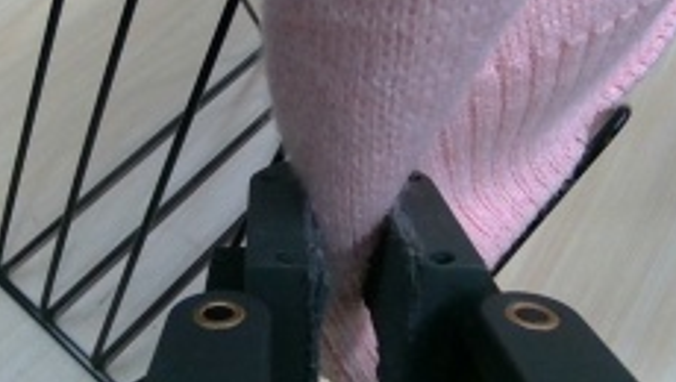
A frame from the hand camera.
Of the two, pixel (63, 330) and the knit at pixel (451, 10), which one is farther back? Pixel (63, 330)
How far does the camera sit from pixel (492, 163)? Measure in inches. 5.5 inches
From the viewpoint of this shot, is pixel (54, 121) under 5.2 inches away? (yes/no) No
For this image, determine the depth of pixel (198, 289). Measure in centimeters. 28.7 centimeters
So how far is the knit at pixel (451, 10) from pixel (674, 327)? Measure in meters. 0.308 meters
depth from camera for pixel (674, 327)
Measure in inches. 12.8 inches
